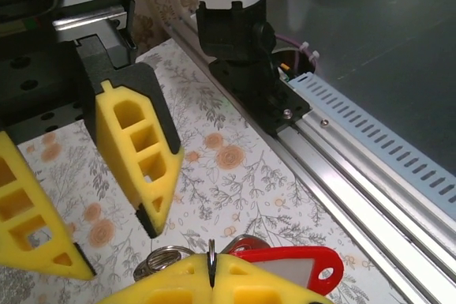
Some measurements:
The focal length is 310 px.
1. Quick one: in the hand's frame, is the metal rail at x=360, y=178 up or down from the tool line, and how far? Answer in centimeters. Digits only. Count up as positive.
-10.3
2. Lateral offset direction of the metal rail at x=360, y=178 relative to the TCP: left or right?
right
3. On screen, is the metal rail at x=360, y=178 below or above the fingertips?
above
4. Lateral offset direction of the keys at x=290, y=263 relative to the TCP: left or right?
right
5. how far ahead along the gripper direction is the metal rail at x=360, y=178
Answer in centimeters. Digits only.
24.0
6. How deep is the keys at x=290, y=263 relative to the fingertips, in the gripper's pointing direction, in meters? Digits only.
0.006
